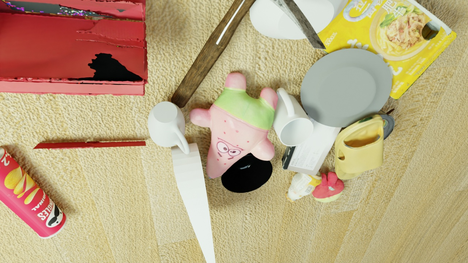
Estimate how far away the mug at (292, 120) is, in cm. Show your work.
Opposite edges: (276, 90), (308, 137)
Physical size ≈ 11.9 cm
Size in the image = √((308 − 276)² + (137 − 90)²) = 57 px
Focal length ≈ 340 px
Depth = focal length × physical size ÷ size in the image = 340 × 11.9 ÷ 57 = 71.0 cm
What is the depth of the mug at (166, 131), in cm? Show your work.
Opposite edges: (168, 101), (168, 147)
Physical size ≈ 8.6 cm
Size in the image = 147 − 101 = 46 px
Depth = focal length × physical size ÷ size in the image = 340 × 8.6 ÷ 46 = 63.6 cm
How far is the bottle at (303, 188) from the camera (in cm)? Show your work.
Opposite edges: (286, 195), (321, 178)
Physical size ≈ 10.3 cm
Size in the image = √((321 − 286)² + (195 − 178)²) = 39 px
Depth = focal length × physical size ÷ size in the image = 340 × 10.3 ÷ 39 = 89.8 cm
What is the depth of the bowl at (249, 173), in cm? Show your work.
Opposite edges: (230, 191), (269, 161)
Physical size ≈ 11.9 cm
Size in the image = √((269 − 230)² + (191 − 161)²) = 49 px
Depth = focal length × physical size ÷ size in the image = 340 × 11.9 ÷ 49 = 82.6 cm
